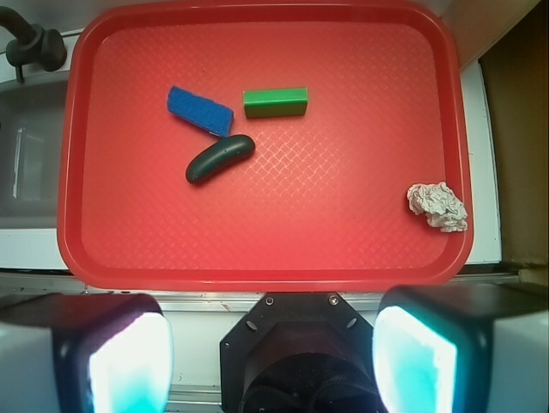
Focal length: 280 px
camera depth of point 158,15 ... 291 mm
pixel of the red plastic tray ... 257,249
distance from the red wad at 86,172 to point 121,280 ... red wad not found
the blue flat sponge at 198,109 camera depth ... 267 mm
pixel of the plastic pickle ... 219,159
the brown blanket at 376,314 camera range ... no brown blanket visible
